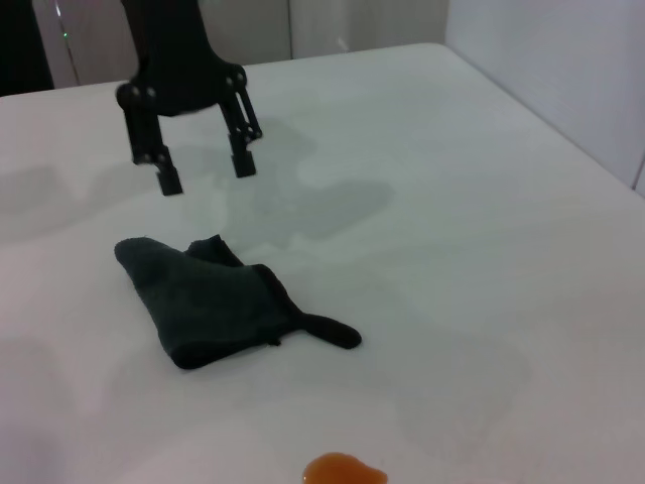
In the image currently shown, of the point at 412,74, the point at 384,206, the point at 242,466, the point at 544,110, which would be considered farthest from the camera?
the point at 412,74

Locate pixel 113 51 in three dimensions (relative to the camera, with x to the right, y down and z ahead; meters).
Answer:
(-0.614, -0.546, 1.752)

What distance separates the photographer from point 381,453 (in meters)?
0.36

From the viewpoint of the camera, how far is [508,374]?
16.16 inches

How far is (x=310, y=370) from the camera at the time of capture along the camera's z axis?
412 mm

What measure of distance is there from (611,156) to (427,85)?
0.24m

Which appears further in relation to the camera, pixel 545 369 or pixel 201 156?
pixel 201 156

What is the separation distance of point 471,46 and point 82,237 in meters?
0.53

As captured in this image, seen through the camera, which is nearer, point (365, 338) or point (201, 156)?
point (365, 338)

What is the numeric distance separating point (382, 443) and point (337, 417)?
0.106 feet

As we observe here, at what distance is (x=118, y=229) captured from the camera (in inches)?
20.84

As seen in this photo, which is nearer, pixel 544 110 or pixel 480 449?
pixel 480 449

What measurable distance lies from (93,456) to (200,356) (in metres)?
0.09

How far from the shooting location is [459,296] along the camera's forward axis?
46.6 centimetres

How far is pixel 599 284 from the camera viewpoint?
18.73 inches

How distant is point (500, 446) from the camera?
36.9 centimetres

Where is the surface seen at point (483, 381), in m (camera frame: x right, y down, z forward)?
(0.102, 0.091, 0.406)

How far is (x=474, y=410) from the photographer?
0.39m

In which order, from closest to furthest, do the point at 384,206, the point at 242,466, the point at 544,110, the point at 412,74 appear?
1. the point at 242,466
2. the point at 384,206
3. the point at 544,110
4. the point at 412,74

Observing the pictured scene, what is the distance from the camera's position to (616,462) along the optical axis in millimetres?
360

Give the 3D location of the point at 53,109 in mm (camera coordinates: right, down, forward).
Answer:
(-312, -152, 698)

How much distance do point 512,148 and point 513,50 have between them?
14.3 cm

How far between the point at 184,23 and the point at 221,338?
20.7 centimetres
